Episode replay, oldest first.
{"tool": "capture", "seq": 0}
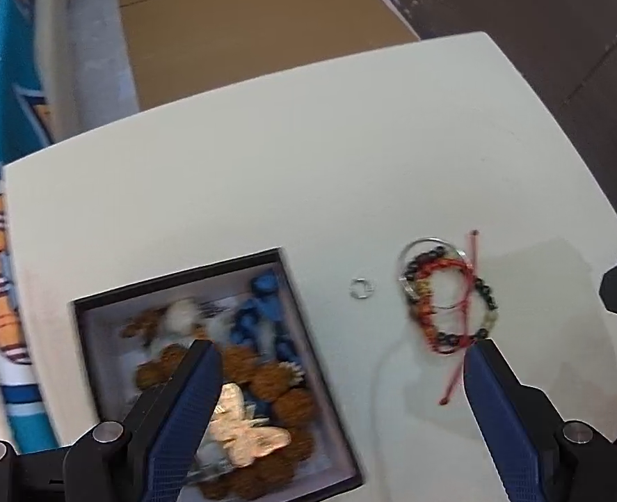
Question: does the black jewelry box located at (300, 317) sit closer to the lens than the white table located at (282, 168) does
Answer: Yes.

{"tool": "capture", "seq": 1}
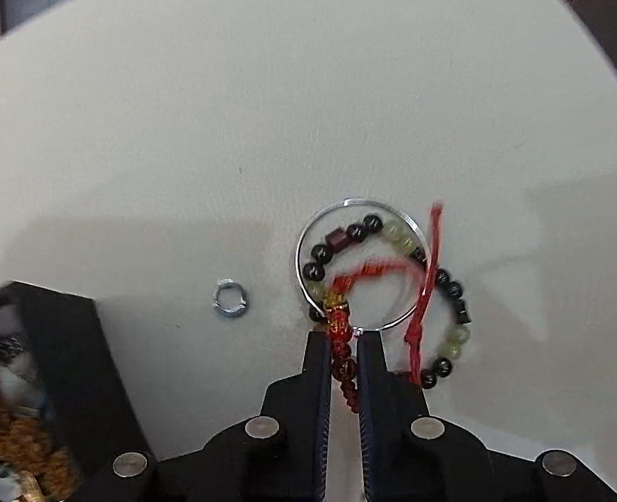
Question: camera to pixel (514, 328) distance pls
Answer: Its depth is about 0.159 m.

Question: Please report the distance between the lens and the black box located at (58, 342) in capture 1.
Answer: Maybe 0.104 m.

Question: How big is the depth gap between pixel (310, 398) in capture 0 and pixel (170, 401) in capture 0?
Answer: 0.112 m.

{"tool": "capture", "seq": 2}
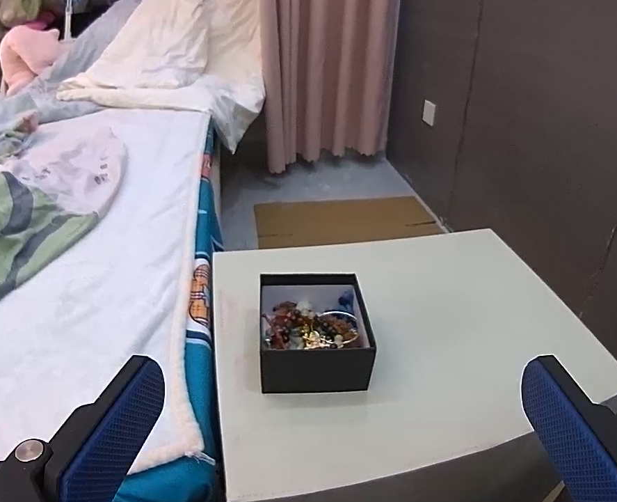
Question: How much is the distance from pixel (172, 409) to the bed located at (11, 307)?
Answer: Estimated: 0.285 m.

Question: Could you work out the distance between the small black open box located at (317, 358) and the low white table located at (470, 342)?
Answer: Best guess: 0.194 m.

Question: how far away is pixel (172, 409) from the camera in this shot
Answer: Its depth is about 0.364 m.

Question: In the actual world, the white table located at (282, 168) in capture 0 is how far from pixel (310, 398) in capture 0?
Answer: Just about 0.151 m.

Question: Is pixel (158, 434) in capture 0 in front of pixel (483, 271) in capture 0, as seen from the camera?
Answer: Yes.

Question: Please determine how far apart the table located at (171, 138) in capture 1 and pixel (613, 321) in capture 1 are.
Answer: Looks like 0.212 m.

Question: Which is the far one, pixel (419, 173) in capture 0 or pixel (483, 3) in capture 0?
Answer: The more distant is pixel (483, 3) in capture 0.

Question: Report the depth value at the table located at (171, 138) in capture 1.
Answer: I'd say 0.161 m.

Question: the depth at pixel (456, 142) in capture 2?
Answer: It's roughly 1.424 m from the lens.

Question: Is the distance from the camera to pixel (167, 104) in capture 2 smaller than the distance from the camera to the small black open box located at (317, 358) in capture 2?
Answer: No.

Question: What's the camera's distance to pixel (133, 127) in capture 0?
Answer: Close to 0.277 m.

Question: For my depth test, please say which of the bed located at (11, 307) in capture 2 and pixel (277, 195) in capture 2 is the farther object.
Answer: Pixel (277, 195) in capture 2 is further away.

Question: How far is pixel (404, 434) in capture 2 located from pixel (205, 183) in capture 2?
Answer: About 0.629 m apart.

